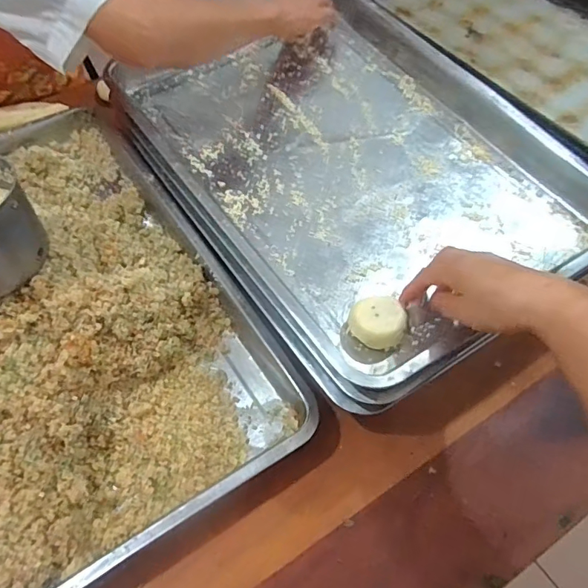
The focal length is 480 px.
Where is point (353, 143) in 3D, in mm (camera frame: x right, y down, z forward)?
(77, -193, 639)

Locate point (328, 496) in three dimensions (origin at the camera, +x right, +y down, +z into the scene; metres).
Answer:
(0.033, 0.199, 0.452)

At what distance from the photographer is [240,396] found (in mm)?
503

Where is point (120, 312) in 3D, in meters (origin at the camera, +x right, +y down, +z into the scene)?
(-0.173, 0.019, 0.468)

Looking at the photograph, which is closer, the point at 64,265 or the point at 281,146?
the point at 64,265

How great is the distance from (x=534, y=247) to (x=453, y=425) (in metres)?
0.223

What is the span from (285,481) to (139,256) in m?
0.287

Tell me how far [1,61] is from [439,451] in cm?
79.5

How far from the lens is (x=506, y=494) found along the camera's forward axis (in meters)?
0.457

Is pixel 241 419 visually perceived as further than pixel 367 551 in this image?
Yes

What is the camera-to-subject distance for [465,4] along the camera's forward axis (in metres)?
0.998

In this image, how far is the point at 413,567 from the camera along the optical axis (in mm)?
412

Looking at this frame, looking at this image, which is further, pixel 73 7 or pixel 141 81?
pixel 141 81

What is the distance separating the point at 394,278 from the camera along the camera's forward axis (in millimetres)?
520

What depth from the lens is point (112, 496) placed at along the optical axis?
440 mm

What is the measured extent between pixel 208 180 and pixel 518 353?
0.419m

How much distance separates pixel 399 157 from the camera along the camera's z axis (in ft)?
2.055

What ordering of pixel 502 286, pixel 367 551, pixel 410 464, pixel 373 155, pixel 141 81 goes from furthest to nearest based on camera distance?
pixel 141 81 → pixel 373 155 → pixel 410 464 → pixel 367 551 → pixel 502 286

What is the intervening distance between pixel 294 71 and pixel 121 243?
37.4 cm

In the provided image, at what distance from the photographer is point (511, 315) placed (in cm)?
36.3

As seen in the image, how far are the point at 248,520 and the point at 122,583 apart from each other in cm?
12.4

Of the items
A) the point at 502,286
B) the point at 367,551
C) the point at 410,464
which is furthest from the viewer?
the point at 410,464

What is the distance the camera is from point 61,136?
0.714 metres
